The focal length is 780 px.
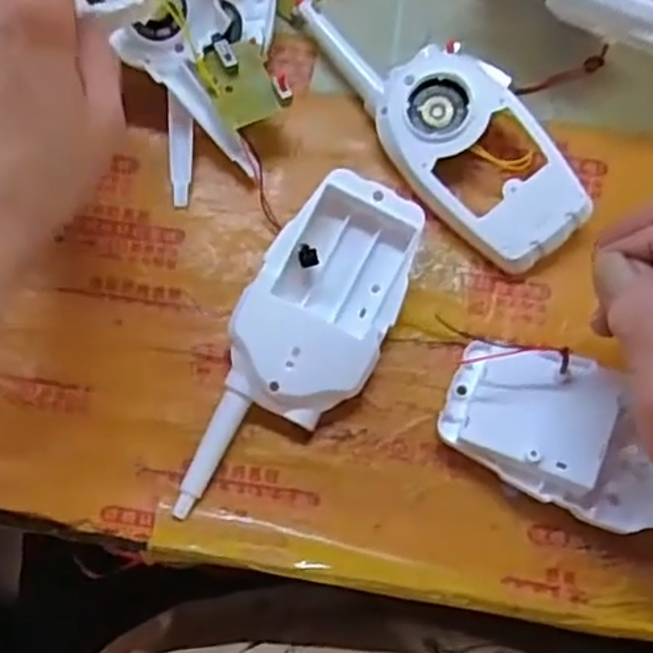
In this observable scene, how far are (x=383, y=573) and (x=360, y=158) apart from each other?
19.7 cm

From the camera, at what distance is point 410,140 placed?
37.0cm

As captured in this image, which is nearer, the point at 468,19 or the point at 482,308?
the point at 482,308

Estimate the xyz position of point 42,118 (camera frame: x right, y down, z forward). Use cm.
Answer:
(-9.2, -6.7, 25.5)

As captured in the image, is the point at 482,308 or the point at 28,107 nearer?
the point at 28,107

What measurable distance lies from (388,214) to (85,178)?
0.457 feet

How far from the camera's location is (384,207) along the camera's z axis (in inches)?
13.97

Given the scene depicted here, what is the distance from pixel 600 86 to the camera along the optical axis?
40.0 cm

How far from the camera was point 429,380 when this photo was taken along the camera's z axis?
355 millimetres

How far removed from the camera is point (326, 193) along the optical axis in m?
0.356

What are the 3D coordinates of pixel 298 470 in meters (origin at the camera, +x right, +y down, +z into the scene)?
(-0.013, 0.064, 0.343)

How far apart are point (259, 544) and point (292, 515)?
21 mm

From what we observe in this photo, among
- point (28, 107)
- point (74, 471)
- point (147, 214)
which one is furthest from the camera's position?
point (147, 214)

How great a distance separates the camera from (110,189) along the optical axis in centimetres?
38.1

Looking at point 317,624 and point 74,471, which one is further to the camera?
point 317,624

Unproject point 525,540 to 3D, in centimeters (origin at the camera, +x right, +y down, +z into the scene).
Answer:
(8.5, 9.2, 33.7)

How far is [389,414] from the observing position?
35.0 centimetres

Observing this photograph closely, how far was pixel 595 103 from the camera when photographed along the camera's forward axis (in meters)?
0.401

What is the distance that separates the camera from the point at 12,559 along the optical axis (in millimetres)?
474

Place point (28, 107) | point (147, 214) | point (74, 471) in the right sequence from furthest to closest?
point (147, 214) → point (74, 471) → point (28, 107)

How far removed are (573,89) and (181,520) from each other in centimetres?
28.0

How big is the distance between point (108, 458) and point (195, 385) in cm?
5.0

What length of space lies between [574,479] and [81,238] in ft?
0.811
